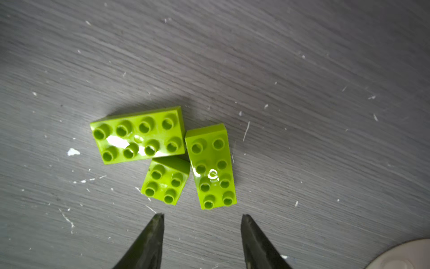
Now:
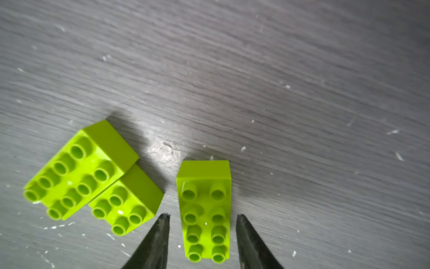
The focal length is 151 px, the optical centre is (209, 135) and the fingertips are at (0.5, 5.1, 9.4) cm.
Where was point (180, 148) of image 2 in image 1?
[216, 103]
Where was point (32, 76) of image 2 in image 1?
[97, 29]
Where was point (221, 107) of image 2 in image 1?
[253, 70]
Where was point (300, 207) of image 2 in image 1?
[304, 160]
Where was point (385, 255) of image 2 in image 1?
[363, 203]
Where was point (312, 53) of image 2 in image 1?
[322, 33]
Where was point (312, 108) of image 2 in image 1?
[319, 75]
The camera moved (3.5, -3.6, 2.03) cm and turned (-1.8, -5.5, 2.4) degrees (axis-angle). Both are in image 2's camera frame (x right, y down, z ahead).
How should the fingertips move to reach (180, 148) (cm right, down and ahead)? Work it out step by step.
Match in image 1: (216, 103)
Lens distortion: small
Corrected for the turn = (216, 103) rotated by (1.8, 5.5, -2.4) degrees = (229, 97)
Disparity in y = 97 - 148 = -51 px
Pixels from centre = 97 - 135 = -38 px
Depth = (focal length · move down - pixels from centre · move ahead) / disparity = (151 · (-3.6) - (-38) · 2.03) / (-51) = (-543.6 - (-77.14)) / (-51) = -466.46 / (-51) = 9.1 cm
Right of the camera = (x - centre x) · depth / focal length = (180 - 209) · 9.1 / 151 = -1.7 cm
Down from the camera = (y - centre y) · depth / focal length = (148 - 135) · 9.1 / 151 = 0.8 cm
From the fingertips = (right, down, depth) - fingertips = (-1.7, 0.8, 9.1) - (0.5, 5.1, 9.4) = (-2.2, -4.3, -0.3) cm
Is that point where the fingertips would close? no
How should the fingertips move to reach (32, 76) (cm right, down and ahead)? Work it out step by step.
Match in image 1: (97, 29)
Lens distortion: small
Corrected for the turn = (97, 29) rotated by (1.8, 5.5, -2.4) degrees = (112, 33)
Disparity in x = 112 - 32 = 80 px
Pixels from centre = 112 - 209 = -97 px
Depth = (focal length · move right - pixels from centre · move ahead) / disparity = (151 · 3.5 - (-97) · 2.03) / 80 = (528.5 - (-196.91)) / 80 = 725.41 / 80 = 9.1 cm
Right of the camera ≈ -10.7 cm
Down from the camera ≈ -3.3 cm
From the fingertips = (right, down, depth) - fingertips = (-10.7, -3.3, 9.1) - (0.5, 5.1, 9.4) = (-11.2, -8.4, -0.3) cm
Is that point where the fingertips would close? no
